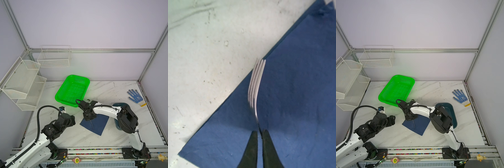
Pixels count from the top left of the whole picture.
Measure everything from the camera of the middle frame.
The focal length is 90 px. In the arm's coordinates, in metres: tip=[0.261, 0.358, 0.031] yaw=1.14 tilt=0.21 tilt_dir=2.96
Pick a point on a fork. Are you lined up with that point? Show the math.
Fork: at (256, 87)
Spot straight below the gripper: (258, 127)
Gap right in the picture ≈ -0.001 m
Gap up in the picture ≈ 0.043 m
Picture right, in the arm's axes = (cos(yaw), sin(yaw)) = (cos(1.14), sin(1.14)) = (0.418, 0.909)
Picture up, in the arm's axes = (-sin(yaw), cos(yaw)) = (-0.909, 0.418)
Move = gap right · picture right + gap up · picture up = -0.001 · (0.418, 0.909) + 0.043 · (-0.909, 0.418) = (-0.040, 0.017) m
New position = tip + move = (0.261, 0.358) + (-0.040, 0.017) = (0.221, 0.375) m
Distance to move = √((-0.040)² + 0.017²) = 0.043 m
Lined up (within 0.02 m)? 0.043 ≥ 0.02, so no
